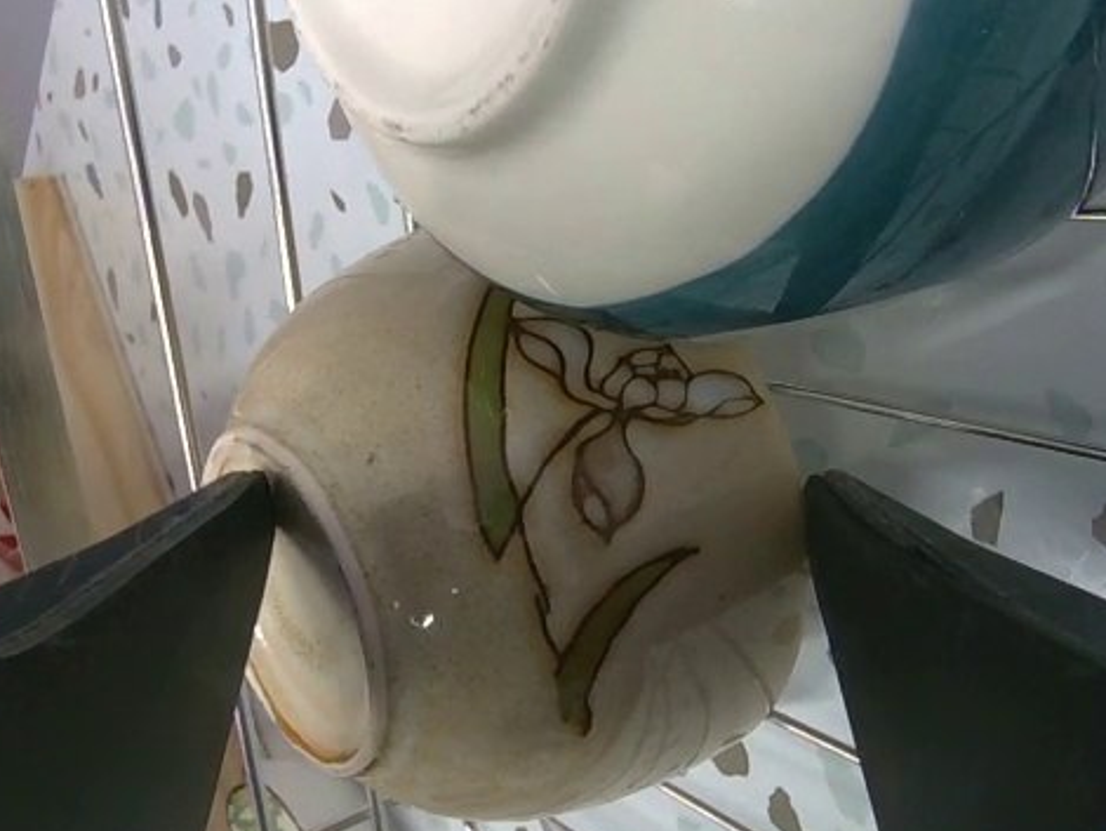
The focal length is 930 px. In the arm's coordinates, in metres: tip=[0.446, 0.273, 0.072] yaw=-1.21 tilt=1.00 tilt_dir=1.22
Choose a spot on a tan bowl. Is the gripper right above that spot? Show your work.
Tan bowl: pixel (530, 561)
Where the gripper would land: (537, 497)
Offset right in the image ≈ 0.017 m
Offset up in the image ≈ 0.000 m
Image right, in the arm's axes = (cos(yaw), sin(yaw)) = (cos(-1.21), sin(-1.21)) = (0.353, -0.936)
Image up, in the arm's axes = (-sin(yaw), cos(yaw)) = (0.936, 0.353)
Move = offset right · image right + offset up · image up = 0.017 · (0.353, -0.936) + 0.000 · (0.936, 0.353) = (0.006, -0.016) m
New position = tip + move = (0.446, 0.273) + (0.006, -0.016) = (0.452, 0.257) m
Distance to move = √(0.006² + (-0.016)²) = 0.017 m
Lined up (within 0.02 m)? 0.017 < 0.02, so yes
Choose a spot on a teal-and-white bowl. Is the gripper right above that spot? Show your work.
Teal-and-white bowl: pixel (716, 20)
Where the gripper would land: (537, 497)
Offset right in the image ≈ 0.056 m
Offset up in the image ≈ 0.066 m
Image right, in the arm's axes = (cos(yaw), sin(yaw)) = (cos(-1.21), sin(-1.21)) = (0.353, -0.936)
Image up, in the arm's axes = (-sin(yaw), cos(yaw)) = (0.936, 0.353)
Move = offset right · image right + offset up · image up = 0.056 · (0.353, -0.936) + 0.066 · (0.936, 0.353) = (0.082, -0.029) m
New position = tip + move = (0.446, 0.273) + (0.082, -0.029) = (0.528, 0.244) m
Distance to move = √(0.082² + (-0.029)²) = 0.087 m
Lined up (within 0.02 m)? 0.087 ≥ 0.02, so no
